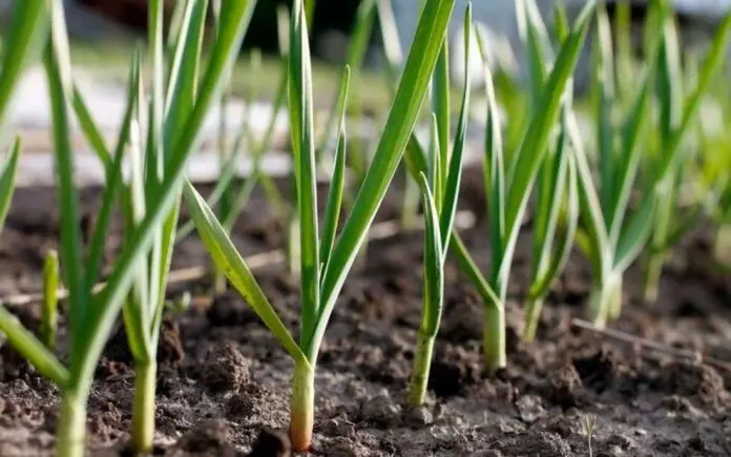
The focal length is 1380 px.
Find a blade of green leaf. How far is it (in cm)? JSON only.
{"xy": [458, 144], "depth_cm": 68.0}
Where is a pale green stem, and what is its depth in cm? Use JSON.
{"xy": [421, 369], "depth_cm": 70.4}
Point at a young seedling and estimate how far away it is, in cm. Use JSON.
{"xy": [440, 227], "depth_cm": 67.6}
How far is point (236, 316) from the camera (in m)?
0.85
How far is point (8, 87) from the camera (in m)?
0.51
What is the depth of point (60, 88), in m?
0.53
